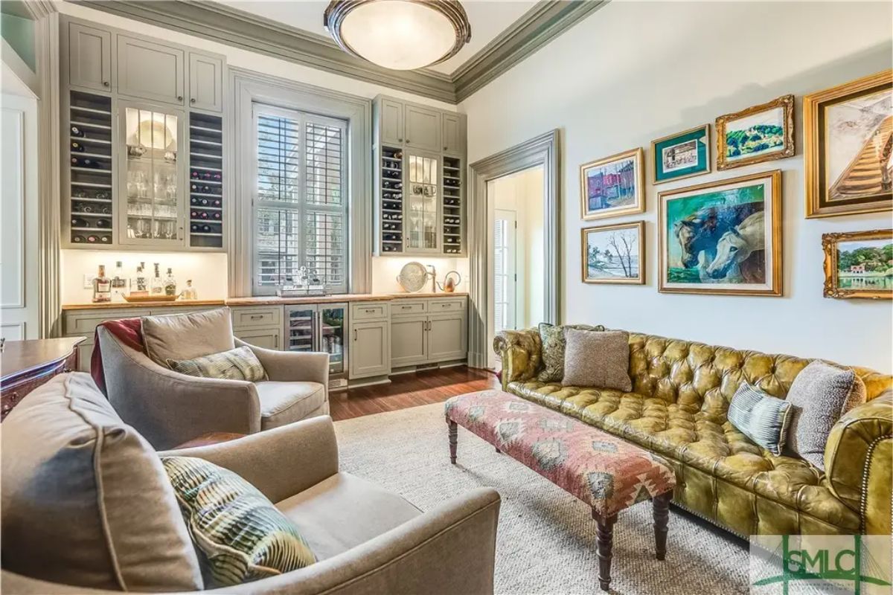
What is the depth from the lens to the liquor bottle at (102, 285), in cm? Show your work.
Opposite edges: (101, 264), (101, 302)
Physical size across the view ≈ 34.2 cm
Size in pixels = 302 − 264 = 38 px
Focal length ≈ 400 px
Distance from the camera = focal length × physical size ÷ size in pixels = 400 × 34.2 ÷ 38 = 360.0 cm
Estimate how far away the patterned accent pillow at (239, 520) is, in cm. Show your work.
Opposite edges: (197, 457), (243, 584)
Physical size across the view ≈ 27.8 cm
Size in pixels = √((243 − 197)² + (584 − 457)²) = 135 px
Distance from the camera = focal length × physical size ÷ size in pixels = 400 × 27.8 ÷ 135 = 82.4 cm
